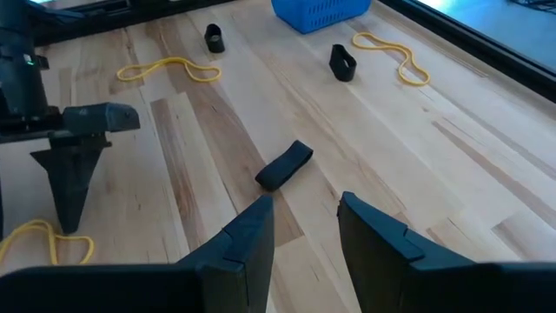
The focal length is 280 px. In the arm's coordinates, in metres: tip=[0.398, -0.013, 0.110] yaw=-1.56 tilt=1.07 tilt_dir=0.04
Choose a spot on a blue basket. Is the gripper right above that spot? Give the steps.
Blue basket: pixel (309, 14)
Where the gripper would land: (308, 291)
Error right in the image ≈ 0.022 m
Error up in the image ≈ 0.354 m
Image right, in the arm's axes = (cos(yaw), sin(yaw)) = (cos(-1.56), sin(-1.56)) = (0.011, -1.000)
Image up, in the arm's axes = (-sin(yaw), cos(yaw)) = (1.000, 0.011)
Move = error right × image right + error up × image up = 0.022 × (0.011, -1.000) + 0.354 × (1.000, 0.011) = (0.354, -0.018) m
Goal = tip + move = (0.398, -0.013) + (0.354, -0.018) = (0.752, -0.031) m
Distance to move = √(0.354² + (-0.018)²) = 0.354 m
Lined up (within 0.02 m)? 0.354 ≥ 0.02, so no
